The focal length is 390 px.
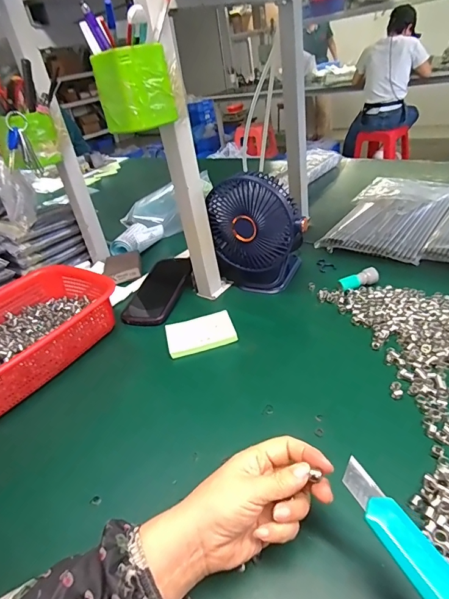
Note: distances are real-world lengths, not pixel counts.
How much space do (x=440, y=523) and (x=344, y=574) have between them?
0.285 feet

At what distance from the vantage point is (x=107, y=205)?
180.3cm

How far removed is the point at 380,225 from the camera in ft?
2.429

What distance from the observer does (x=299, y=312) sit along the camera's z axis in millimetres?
593

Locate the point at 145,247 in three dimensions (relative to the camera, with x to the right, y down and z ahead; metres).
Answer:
(-0.176, -0.116, 0.856)

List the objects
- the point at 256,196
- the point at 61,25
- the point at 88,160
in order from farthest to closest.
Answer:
the point at 88,160, the point at 61,25, the point at 256,196

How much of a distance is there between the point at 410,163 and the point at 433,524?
1.049m

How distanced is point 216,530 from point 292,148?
0.715m

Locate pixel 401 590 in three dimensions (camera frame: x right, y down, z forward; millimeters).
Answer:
(127, 209, 277)

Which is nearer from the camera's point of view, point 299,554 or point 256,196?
point 299,554

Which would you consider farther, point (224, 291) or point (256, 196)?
point (224, 291)

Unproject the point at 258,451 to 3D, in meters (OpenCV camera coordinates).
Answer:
(0.028, 0.123, 0.312)

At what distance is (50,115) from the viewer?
64.8 centimetres

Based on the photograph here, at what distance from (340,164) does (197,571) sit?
116.5 cm

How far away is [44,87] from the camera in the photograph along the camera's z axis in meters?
0.645

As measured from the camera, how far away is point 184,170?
0.538 metres

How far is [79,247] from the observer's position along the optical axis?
0.815 metres

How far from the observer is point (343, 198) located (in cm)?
107.8

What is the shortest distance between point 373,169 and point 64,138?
2.872ft

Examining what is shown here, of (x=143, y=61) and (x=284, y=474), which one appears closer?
(x=284, y=474)

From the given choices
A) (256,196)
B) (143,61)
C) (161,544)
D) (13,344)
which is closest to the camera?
(161,544)

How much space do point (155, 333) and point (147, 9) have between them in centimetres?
41.2

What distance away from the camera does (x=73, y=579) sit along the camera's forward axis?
0.852 ft
